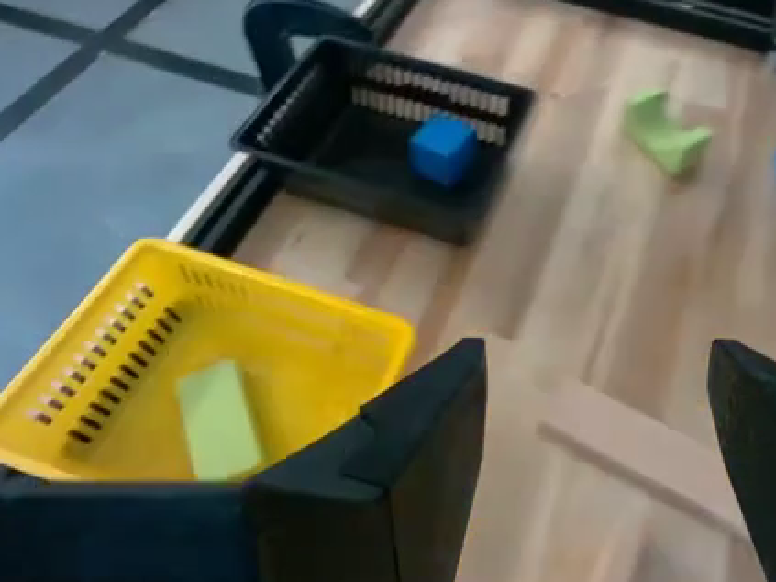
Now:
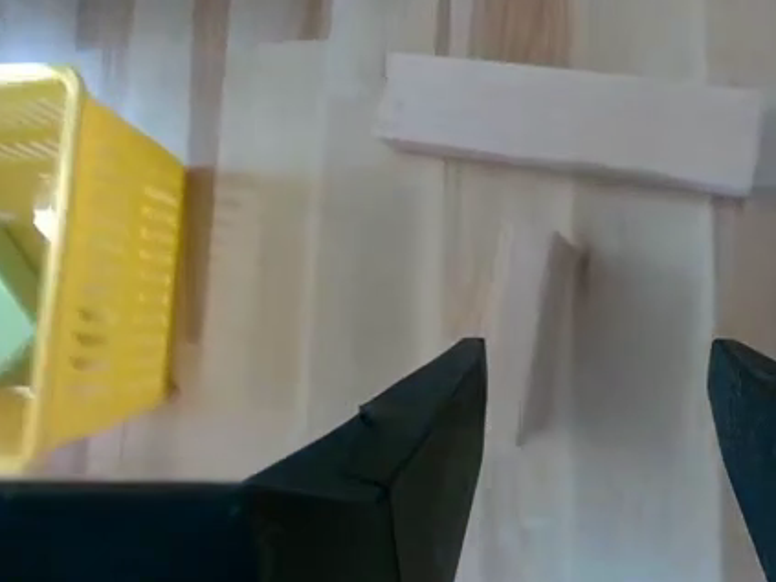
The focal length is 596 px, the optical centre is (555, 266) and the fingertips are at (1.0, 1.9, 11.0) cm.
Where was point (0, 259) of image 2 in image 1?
[254, 404]
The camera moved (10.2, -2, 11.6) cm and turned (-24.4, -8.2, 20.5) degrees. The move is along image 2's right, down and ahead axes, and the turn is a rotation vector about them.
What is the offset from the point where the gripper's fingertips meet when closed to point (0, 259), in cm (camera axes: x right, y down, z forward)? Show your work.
Same point in image 1: (254, 404)
Lens distortion: small
With the camera's turn undone = (254, 404) rotated by (24.4, 8.2, -20.5) degrees = (380, 225)
Disparity in x = 380 − 0 = 380 px
Pixels from centre = 380 − 555 = -175 px
Depth = (focal length × move right − pixels from centre × move ahead) ÷ disparity = (596 × 10.2 − (-175) × 11.6) ÷ 380 = (6079.2 − (-2030)) ÷ 380 = 8109.2 ÷ 380 = 21.3 cm
Right of the camera ≈ -20.1 cm
Down from the camera ≈ -0.2 cm
From the fingertips = (right, down, depth) − fingertips = (-20.1, -0.2, 21.3) − (1.0, 1.9, 11.0) = (-21.1, -2.1, 10.3) cm
Between the fingers? no
